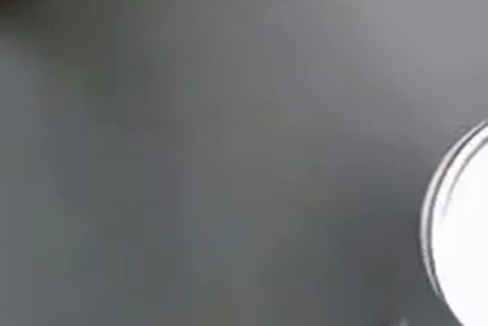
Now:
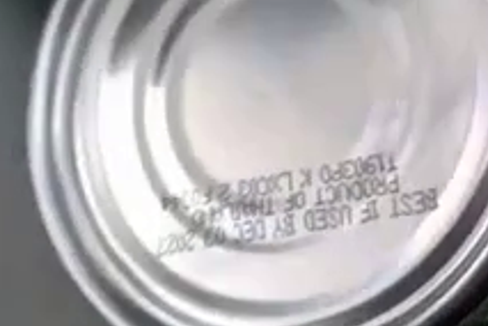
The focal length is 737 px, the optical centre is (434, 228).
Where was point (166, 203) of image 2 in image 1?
out of view
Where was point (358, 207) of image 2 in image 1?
out of view
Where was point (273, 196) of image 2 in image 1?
out of view
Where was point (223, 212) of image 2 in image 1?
out of view
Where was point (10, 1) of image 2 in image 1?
out of view
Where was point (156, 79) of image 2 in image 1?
out of view
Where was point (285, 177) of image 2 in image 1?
out of view
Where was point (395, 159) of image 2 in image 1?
out of view
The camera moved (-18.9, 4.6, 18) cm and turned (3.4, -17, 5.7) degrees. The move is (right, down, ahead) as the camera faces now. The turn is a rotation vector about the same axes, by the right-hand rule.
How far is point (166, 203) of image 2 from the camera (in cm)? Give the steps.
Match in image 1: out of view, so can't triangulate
Depth by eye ~ 10.8 cm
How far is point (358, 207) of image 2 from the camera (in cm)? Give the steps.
Match in image 1: out of view, so can't triangulate
Depth by eye ~ 10.2 cm
